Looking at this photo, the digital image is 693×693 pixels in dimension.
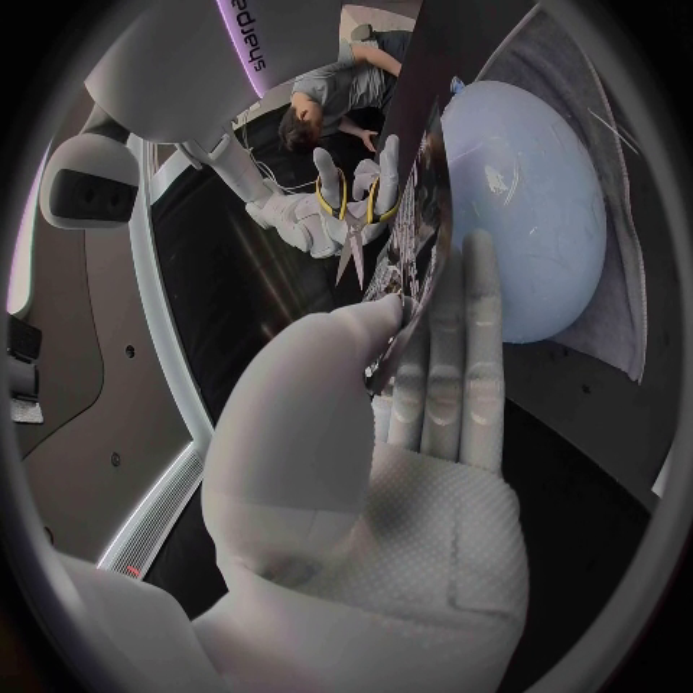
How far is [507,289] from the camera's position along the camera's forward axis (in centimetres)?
10.1

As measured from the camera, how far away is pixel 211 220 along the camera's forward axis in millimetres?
1093

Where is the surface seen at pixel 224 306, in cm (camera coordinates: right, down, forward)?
(-87.4, -23.4, 121.1)

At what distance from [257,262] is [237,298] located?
9.67 inches

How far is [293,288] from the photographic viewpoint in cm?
130.0

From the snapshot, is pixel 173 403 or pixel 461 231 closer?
pixel 461 231

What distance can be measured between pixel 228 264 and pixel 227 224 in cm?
24.0

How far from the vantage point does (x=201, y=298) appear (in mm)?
1159

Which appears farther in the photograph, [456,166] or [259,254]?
[259,254]

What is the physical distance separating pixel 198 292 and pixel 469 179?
62.24 inches

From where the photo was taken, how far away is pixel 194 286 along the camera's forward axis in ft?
3.719

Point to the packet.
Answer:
[415,233]

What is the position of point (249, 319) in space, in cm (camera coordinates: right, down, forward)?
(-69.7, -16.0, 126.7)

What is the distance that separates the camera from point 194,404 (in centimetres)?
116.3

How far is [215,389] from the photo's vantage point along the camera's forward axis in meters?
1.286

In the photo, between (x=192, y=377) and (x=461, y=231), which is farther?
(x=192, y=377)

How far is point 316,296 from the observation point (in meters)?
1.325

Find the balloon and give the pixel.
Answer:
[527,202]

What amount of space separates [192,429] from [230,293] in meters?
0.849
